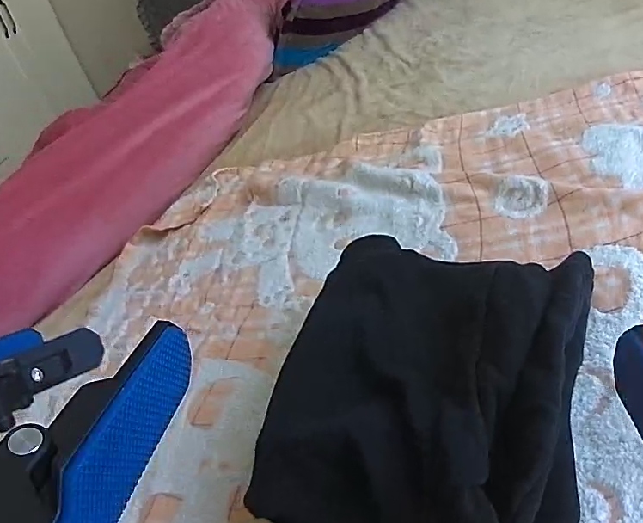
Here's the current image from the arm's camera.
<question>The surface at (112, 39): how much farther than the surface at (533, 47) in cm? Answer in a sentence.</question>
<answer>With the surface at (533, 47) set to zero depth, the surface at (112, 39) sits at 183.1 centimeters.</answer>
<question>Which has the larger depth value, the surface at (529, 127) or the surface at (268, 61)? Answer in a sentence.</question>
<answer>Checking the surface at (529, 127) against the surface at (268, 61), the farther from the camera turns out to be the surface at (268, 61).</answer>
<question>How much farther than the surface at (104, 461) is the surface at (568, 293) from the camera in cm? Answer in a sentence.</question>
<answer>The difference in camera distance, the surface at (568, 293) minus the surface at (104, 461), is 23.0 centimeters.</answer>
<question>Any idea how far the surface at (529, 127) is from the surface at (533, 47) in cm? Answer in a sentence.</question>
<answer>distance from the surface at (529, 127) to the surface at (533, 47) is roughly 29.0 centimeters</answer>
<question>Q: distance between the surface at (555, 476) and the surface at (104, 461) in cm? Answer in a sentence.</question>
<answer>distance from the surface at (555, 476) to the surface at (104, 461) is roughly 23.1 centimeters</answer>
